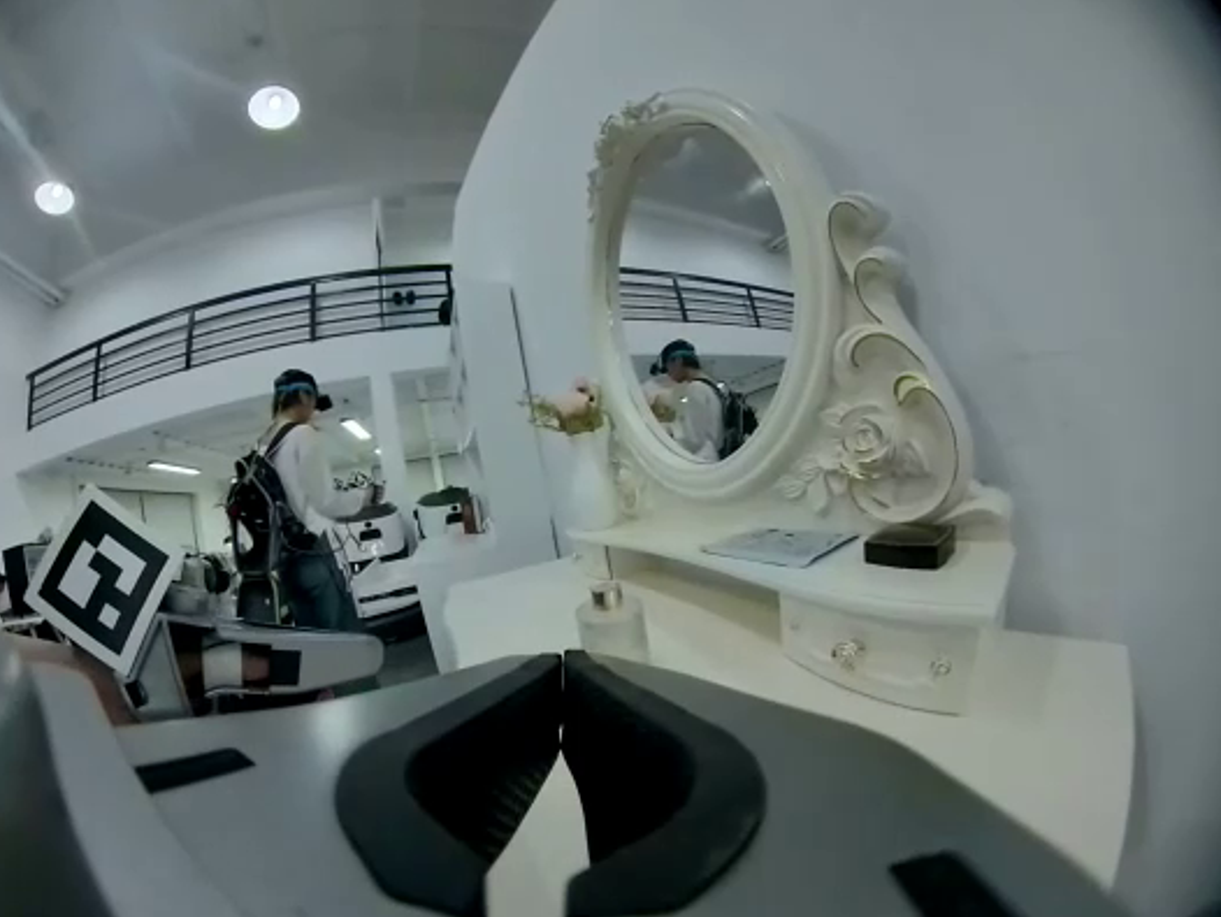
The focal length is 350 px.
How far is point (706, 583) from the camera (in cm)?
51.5
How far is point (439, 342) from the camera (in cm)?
327.3
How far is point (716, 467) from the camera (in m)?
0.473
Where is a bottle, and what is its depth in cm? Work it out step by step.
Position in the image: (613, 614)
Edges: (579, 626), (644, 620)
Span in the image = √((644 − 579)² + (626 − 620)²) = 65 px
Physical span ≈ 6.0 cm
Distance from the camera = focal length × physical span / span in the image = 350 × 6.0 / 65 = 32.3 cm
